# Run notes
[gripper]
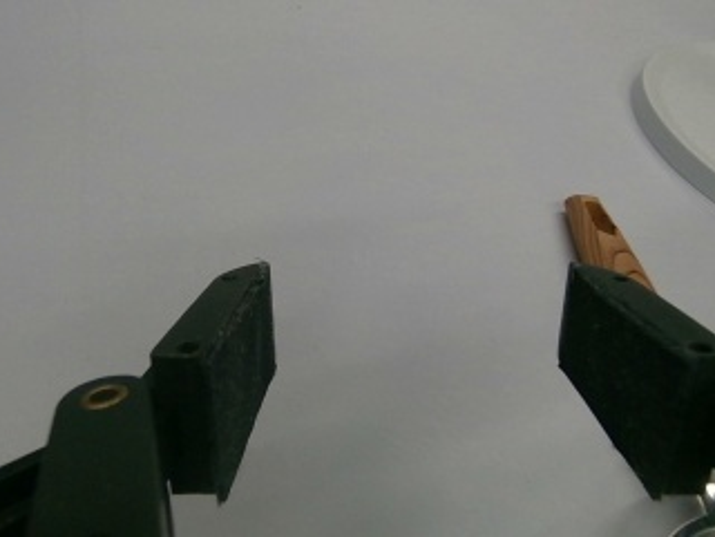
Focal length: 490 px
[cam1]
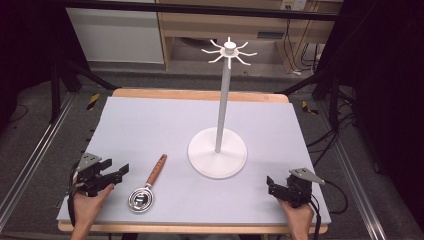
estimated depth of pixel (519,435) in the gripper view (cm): 15.1
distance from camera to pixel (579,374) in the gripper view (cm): 9.3
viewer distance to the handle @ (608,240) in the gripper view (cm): 18.7
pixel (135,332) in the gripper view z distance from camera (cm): 15.8
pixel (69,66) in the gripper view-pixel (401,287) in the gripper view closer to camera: pixel (401,287) in the gripper view
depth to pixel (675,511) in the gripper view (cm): 14.1
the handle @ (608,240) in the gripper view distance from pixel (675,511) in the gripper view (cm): 9.5
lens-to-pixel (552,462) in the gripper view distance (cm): 14.6
